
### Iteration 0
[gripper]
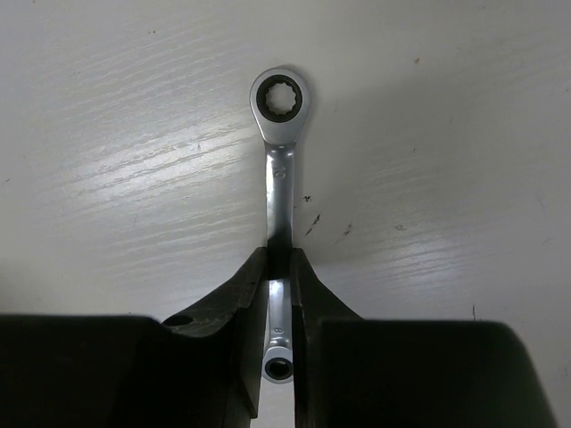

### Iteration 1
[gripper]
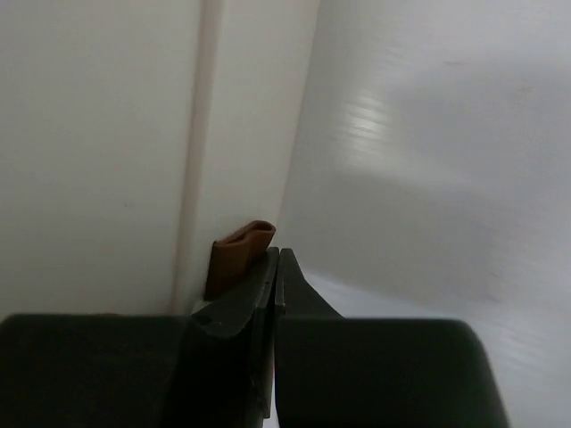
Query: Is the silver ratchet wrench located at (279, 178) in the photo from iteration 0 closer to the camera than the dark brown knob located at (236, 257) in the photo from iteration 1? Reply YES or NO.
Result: NO
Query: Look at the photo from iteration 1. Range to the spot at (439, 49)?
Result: around 5.1 inches
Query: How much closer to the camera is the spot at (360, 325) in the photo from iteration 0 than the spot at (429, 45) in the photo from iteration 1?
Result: 3.8 inches
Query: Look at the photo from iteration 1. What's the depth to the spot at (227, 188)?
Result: around 4.3 inches
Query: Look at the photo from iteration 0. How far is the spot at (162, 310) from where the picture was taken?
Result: around 6.3 inches
